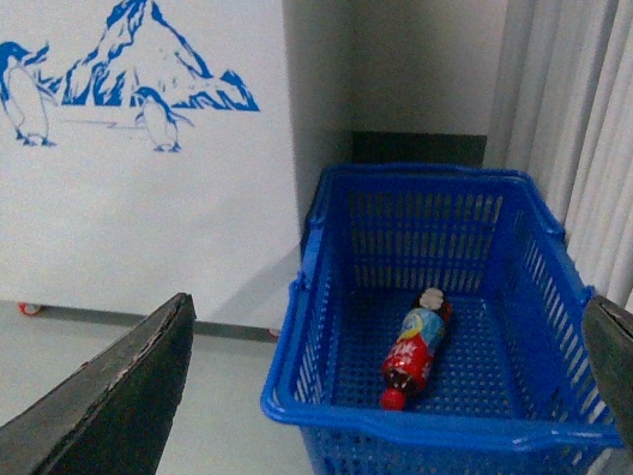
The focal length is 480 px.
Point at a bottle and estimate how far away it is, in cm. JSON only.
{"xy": [405, 368], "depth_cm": 66.3}
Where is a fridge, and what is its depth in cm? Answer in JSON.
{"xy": [157, 56], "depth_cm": 51.7}
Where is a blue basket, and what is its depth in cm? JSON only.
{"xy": [391, 239], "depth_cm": 80.0}
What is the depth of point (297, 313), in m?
0.524
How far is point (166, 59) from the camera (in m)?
0.518
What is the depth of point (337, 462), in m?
0.490
